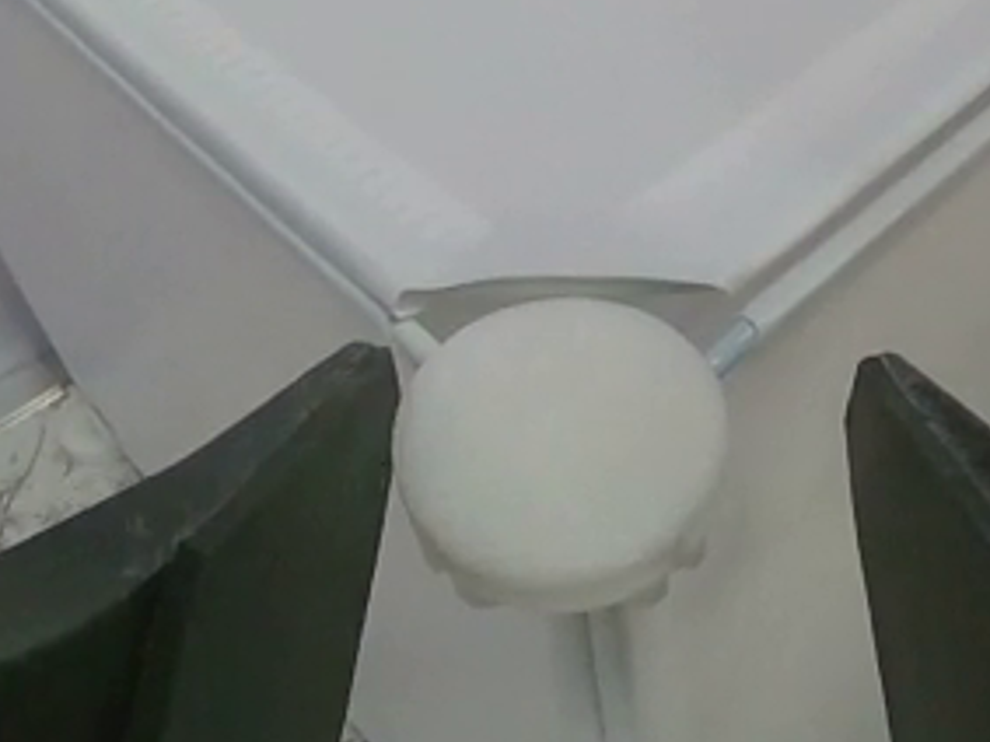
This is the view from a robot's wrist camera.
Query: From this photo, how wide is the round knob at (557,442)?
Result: 3.4 centimeters
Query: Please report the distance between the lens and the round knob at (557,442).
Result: 14.0 centimeters
